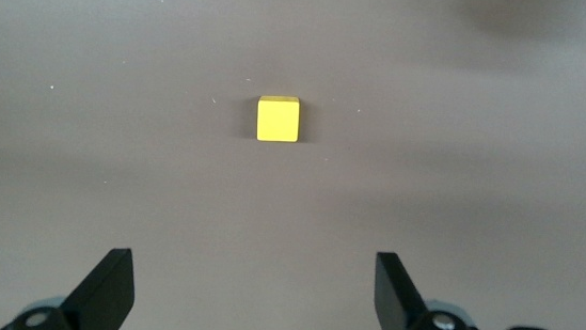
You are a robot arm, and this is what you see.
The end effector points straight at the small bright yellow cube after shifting 0.01 m right and 0.02 m up.
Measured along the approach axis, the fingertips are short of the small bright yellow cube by 0.34 m.
